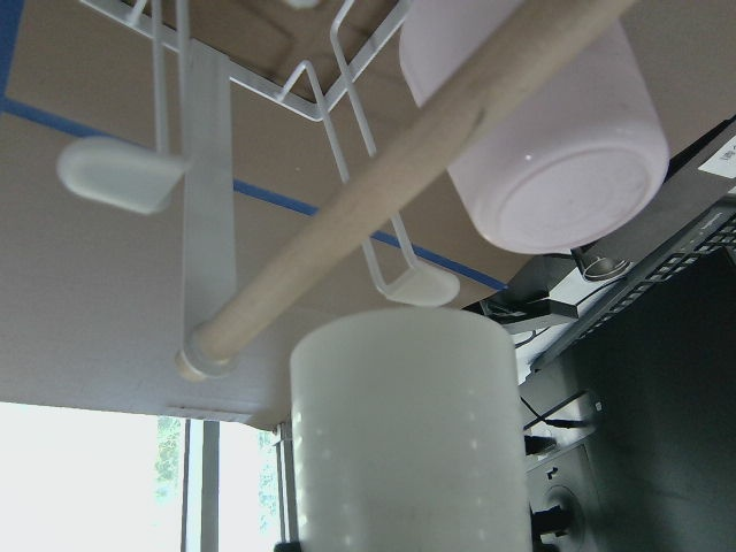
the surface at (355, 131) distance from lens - 0.325 metres
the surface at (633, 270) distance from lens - 0.717 metres
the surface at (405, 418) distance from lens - 0.118 metres
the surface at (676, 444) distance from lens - 0.448 metres
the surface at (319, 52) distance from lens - 0.277 metres
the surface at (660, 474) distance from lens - 0.458 metres
